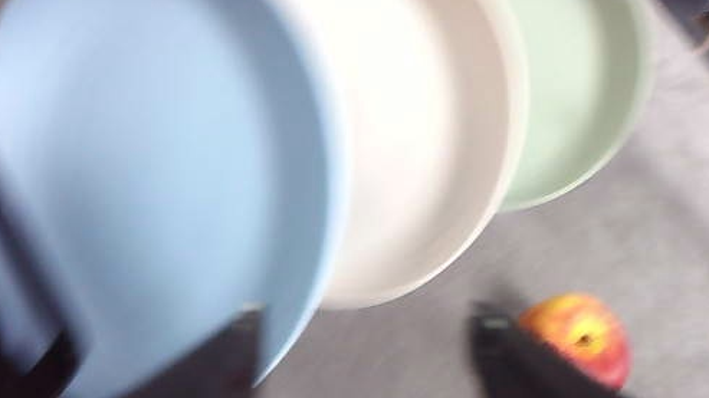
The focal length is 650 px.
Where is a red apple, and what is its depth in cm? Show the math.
Location: (577, 335)
Opposite edges: (544, 300), (630, 366)
Apparent size = √((630 − 544)² + (366 − 300)²) = 108 px
Physical size ≈ 6.5 cm
Distance from the camera = focal length × physical size ÷ apparent size = 650 × 6.5 ÷ 108 = 39.1 cm
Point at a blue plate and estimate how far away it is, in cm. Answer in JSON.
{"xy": [144, 135], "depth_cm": 29.1}
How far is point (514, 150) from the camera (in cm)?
31.1
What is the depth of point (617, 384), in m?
0.400
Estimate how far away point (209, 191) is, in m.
0.278
